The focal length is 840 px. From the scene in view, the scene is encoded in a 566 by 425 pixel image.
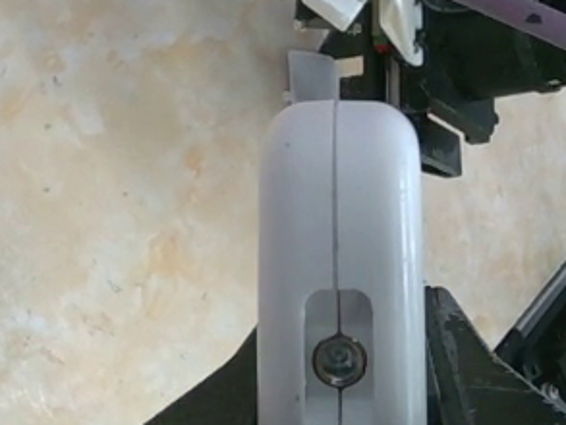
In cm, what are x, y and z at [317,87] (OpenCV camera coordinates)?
(1.8, -6.0, 39.9)

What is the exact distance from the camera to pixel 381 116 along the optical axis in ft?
0.28

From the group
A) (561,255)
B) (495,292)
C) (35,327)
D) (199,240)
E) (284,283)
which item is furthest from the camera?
(561,255)

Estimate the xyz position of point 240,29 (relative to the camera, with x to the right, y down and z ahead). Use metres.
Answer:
(-0.020, -0.092, 0.423)

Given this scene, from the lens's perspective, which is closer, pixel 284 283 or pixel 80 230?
pixel 284 283

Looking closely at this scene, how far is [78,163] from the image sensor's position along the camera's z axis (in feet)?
1.16

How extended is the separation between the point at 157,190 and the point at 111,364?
0.257 ft

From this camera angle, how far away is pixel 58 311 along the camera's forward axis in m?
0.34

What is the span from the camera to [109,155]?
365 millimetres

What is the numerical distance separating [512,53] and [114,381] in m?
0.21

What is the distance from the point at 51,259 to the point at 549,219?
40.5 cm

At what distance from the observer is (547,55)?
323 mm

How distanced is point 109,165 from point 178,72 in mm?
60

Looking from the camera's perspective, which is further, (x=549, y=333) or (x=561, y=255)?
(x=561, y=255)

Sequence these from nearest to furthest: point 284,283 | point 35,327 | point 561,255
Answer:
point 284,283 < point 35,327 < point 561,255

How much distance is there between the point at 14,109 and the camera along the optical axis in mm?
338

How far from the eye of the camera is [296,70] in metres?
0.41

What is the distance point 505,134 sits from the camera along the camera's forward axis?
0.59 meters

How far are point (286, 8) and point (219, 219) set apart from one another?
12.6cm

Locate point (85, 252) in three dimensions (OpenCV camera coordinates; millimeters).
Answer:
(-80, 16, 352)

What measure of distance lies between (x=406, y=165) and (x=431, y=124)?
30.1 centimetres

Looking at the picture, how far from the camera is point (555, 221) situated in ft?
2.05
